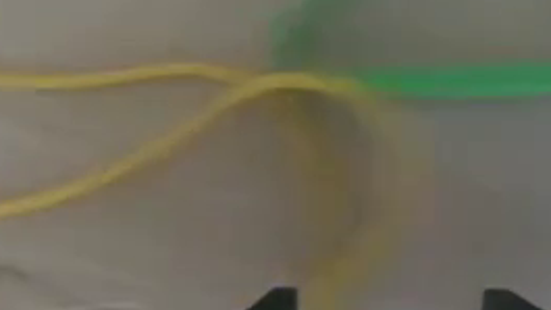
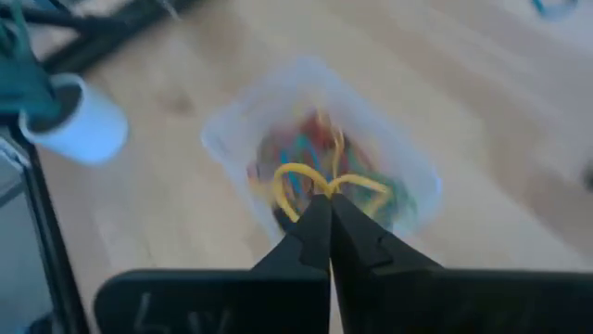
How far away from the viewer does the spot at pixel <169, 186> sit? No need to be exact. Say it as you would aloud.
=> Thirty-seven centimetres
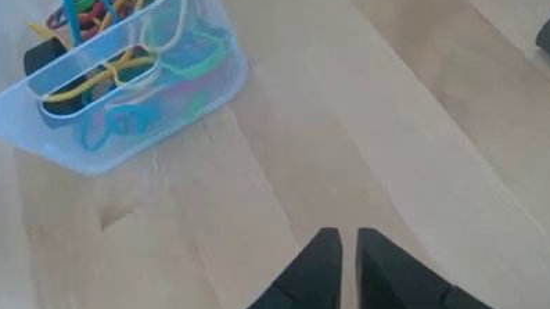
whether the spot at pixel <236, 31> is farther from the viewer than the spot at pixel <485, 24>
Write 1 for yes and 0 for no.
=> 1
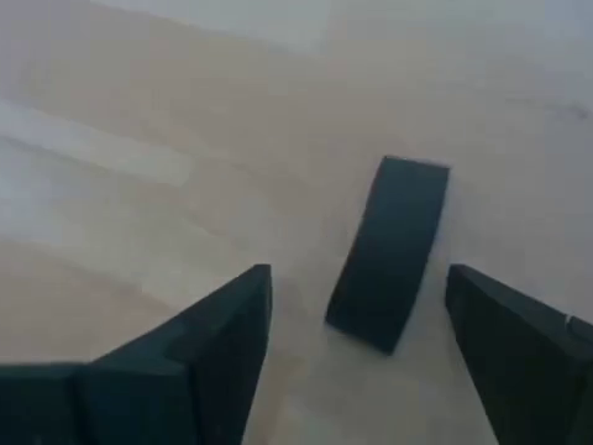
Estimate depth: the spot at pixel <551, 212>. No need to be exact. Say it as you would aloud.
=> Eleven centimetres
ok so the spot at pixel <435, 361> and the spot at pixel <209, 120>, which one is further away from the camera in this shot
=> The spot at pixel <209, 120>
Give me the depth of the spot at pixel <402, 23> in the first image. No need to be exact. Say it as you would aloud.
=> Ten centimetres
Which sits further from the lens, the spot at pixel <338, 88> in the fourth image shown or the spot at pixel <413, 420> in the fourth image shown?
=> The spot at pixel <338, 88> in the fourth image shown
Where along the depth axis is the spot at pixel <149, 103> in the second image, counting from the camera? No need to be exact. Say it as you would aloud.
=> Forty-four centimetres
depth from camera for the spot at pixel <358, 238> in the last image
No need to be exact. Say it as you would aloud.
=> Twelve centimetres
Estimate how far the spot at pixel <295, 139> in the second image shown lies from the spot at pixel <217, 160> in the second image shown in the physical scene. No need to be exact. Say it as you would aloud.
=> Ten centimetres
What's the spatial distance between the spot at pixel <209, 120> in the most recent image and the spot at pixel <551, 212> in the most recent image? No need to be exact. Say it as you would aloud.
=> Eleven centimetres
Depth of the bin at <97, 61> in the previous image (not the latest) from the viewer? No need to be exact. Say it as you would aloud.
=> Twenty centimetres
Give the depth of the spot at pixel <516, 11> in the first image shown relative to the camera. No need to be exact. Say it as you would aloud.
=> Ten centimetres
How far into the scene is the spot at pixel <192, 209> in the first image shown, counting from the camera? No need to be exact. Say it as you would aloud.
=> Eleven centimetres
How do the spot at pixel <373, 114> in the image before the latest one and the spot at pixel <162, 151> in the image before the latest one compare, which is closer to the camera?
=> The spot at pixel <373, 114> in the image before the latest one
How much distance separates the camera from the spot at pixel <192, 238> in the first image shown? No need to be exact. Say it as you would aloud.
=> Eleven centimetres
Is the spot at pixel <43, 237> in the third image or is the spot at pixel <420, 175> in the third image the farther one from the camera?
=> The spot at pixel <43, 237> in the third image
